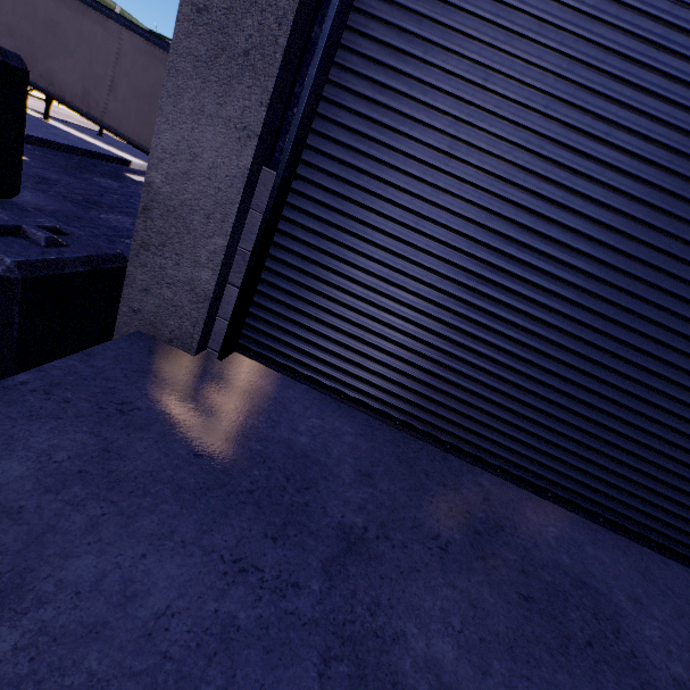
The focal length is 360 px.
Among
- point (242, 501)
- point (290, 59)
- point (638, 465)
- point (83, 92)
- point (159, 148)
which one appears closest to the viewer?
point (242, 501)

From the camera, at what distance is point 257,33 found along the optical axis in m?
2.16

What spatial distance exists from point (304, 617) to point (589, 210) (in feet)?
9.48

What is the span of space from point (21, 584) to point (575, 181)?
3451mm

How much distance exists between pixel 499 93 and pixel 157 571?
318 centimetres

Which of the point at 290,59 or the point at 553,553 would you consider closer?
the point at 290,59

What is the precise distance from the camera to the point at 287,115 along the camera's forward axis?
8.01ft

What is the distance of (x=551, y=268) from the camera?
2618 millimetres

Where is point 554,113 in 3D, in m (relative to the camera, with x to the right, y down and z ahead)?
(1.33, -1.47, 2.36)

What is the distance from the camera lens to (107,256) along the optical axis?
106 inches

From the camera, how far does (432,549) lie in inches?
82.3

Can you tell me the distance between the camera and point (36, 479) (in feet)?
4.98

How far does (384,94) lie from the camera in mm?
2476

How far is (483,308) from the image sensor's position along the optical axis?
2772mm

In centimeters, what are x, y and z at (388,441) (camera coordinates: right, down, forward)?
(35, 79, 293)

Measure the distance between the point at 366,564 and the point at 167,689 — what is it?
0.97 meters

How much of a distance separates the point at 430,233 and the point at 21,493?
8.84ft

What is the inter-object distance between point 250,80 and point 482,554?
10.6 ft

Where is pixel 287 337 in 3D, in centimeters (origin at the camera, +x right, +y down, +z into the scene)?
(-50, -6, 310)

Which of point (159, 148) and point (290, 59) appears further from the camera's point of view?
point (159, 148)

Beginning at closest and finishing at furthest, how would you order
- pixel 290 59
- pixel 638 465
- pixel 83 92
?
pixel 290 59 → pixel 638 465 → pixel 83 92

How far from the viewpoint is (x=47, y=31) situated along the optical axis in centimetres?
1024
